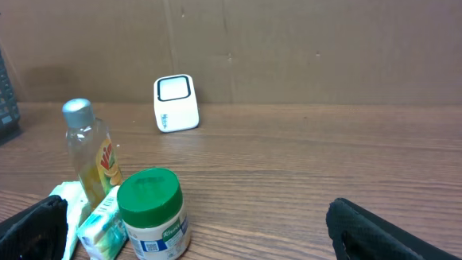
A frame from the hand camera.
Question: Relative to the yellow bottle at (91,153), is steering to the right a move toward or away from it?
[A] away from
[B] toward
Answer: A

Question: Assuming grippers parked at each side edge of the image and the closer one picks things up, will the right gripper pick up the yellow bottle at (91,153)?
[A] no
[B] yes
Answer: A

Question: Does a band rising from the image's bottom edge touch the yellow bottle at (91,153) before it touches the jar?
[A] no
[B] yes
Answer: A

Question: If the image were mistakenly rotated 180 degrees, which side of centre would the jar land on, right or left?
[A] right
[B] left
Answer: A

